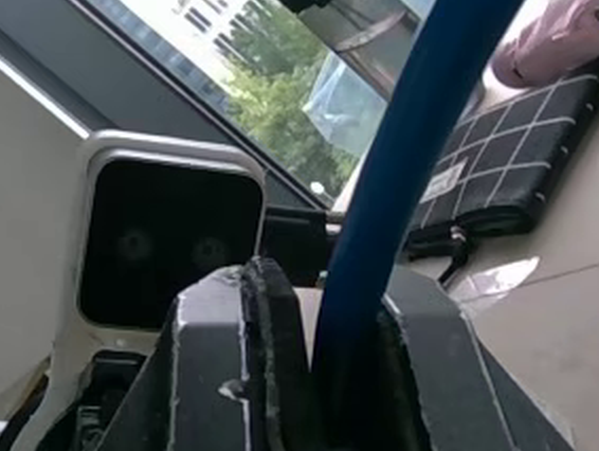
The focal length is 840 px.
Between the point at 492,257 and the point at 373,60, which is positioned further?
the point at 373,60

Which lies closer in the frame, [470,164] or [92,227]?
[92,227]

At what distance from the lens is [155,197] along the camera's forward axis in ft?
0.668

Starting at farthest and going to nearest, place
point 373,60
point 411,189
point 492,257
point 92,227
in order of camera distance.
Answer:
point 373,60
point 492,257
point 92,227
point 411,189

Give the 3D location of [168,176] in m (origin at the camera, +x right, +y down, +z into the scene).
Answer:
(-0.032, -0.012, 0.204)

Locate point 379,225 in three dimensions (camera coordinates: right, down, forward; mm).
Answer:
(7, 0, 71)

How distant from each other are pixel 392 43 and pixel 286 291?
61.9 cm

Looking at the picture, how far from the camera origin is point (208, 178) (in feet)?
0.685

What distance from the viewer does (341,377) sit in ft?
0.256

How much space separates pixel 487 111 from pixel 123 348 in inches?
18.40

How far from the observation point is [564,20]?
56.7 cm

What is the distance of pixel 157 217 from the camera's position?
0.204m

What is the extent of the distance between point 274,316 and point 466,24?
31mm

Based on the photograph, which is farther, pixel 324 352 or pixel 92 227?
pixel 92 227

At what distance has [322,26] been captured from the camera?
2.270 ft

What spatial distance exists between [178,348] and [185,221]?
13.9 centimetres

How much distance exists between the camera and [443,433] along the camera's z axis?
0.065 meters

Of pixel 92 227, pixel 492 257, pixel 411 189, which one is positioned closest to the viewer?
pixel 411 189

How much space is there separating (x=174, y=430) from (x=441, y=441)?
0.066ft

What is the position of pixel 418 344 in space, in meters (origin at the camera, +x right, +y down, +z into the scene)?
(0.010, 0.010, 0.073)

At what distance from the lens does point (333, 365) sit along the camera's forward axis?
0.078 meters

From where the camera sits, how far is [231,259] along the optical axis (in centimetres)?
21.3
